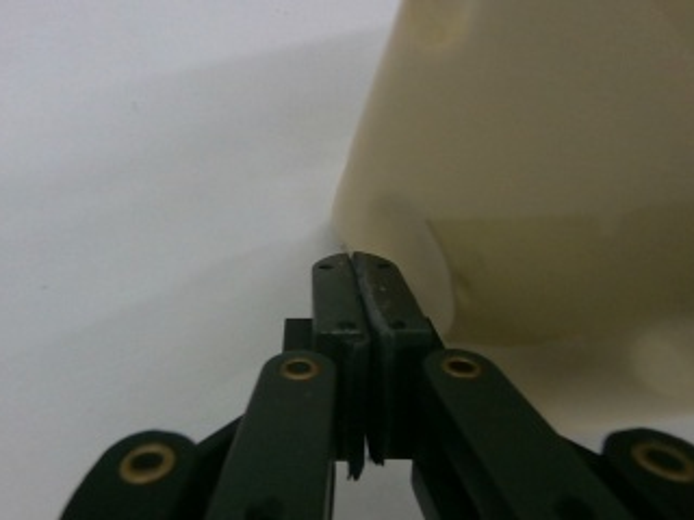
Query: How far into the scene is the spot at (74,321), counting from the camera? Measure in mm. Just the number.
Result: 124
Query: How far into the scene is the spot at (31,343), counting from the camera? Measure in mm. Just the number.
Result: 119
Query: How far into the scene is the beige cup @ (571,163), counting from the camera? Measure in mm. Just the number.
Result: 72
Query: How far into the scene is the spot at (272,488), counting from the camera? Measure in mm. Just the number.
Result: 51
Query: How far into the scene is the spot at (29,430), counting from the camera? Measure in mm. Just the number.
Result: 110
Query: How far into the scene is the spot at (57,148), counting from the camera? Measure in mm. Just the number.
Result: 146
